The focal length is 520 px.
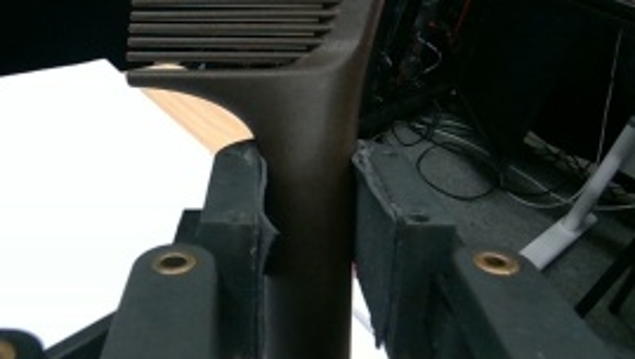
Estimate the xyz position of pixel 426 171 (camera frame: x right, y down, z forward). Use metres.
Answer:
(0.359, -0.030, 1.777)

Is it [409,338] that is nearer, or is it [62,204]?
[409,338]

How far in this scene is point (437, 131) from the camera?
200.8 cm

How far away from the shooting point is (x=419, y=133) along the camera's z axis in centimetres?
196.1

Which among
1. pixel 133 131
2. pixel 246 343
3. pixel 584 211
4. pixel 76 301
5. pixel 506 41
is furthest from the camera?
pixel 506 41

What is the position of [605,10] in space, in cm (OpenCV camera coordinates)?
(46.1, -27.4, 86.3)

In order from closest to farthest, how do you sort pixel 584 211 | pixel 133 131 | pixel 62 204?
pixel 62 204 → pixel 133 131 → pixel 584 211

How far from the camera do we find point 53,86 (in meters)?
0.480

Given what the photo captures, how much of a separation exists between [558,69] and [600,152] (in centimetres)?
36.4

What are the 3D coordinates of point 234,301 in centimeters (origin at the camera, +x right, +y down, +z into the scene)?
(-1.2, 1.7, 7.4)

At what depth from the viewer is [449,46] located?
6.501 feet

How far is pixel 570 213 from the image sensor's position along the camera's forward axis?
63.63 inches

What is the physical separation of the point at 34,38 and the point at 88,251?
49.3cm

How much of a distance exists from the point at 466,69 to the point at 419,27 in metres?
0.246

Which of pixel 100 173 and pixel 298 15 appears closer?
pixel 298 15

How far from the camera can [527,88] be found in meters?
1.621

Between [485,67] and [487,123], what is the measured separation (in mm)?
199

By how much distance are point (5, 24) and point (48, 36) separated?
0.058 m

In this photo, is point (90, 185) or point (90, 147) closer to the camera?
point (90, 185)

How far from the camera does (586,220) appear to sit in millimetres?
1631

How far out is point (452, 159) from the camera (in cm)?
186.6

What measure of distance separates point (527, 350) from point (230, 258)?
0.124ft

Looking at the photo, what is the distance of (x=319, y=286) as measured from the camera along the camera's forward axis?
0.091 meters
